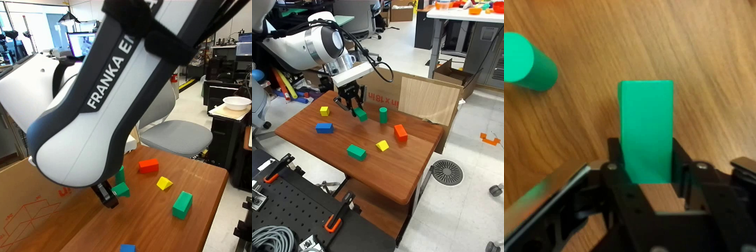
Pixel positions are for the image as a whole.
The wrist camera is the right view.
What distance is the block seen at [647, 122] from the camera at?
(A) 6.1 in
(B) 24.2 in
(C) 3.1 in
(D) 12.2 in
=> A
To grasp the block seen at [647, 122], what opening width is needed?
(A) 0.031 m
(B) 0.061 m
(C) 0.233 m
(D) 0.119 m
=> A
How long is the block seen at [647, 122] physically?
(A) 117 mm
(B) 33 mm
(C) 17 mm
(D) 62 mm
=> D
